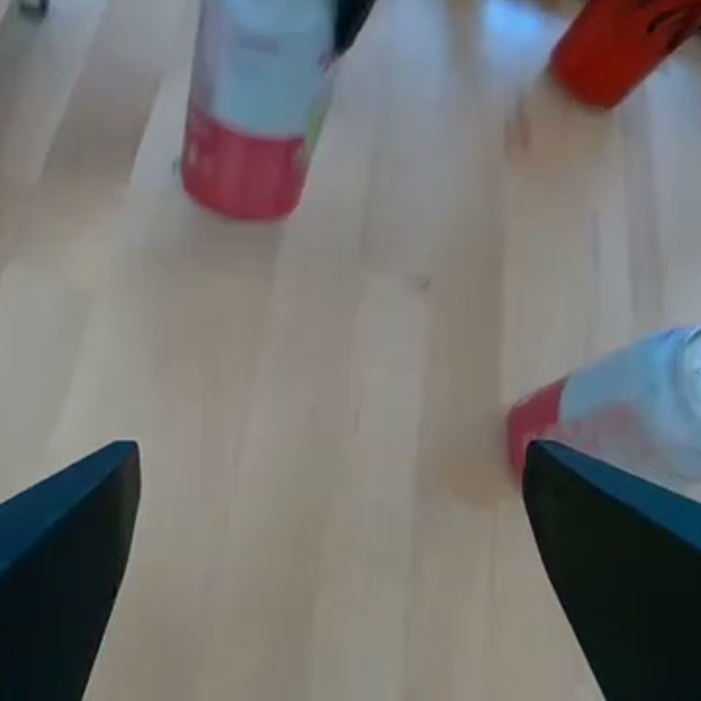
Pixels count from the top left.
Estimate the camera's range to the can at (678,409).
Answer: I'd say 9.6 in.
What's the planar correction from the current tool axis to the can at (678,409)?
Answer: Shift 5.9 in right and 1.8 in down.
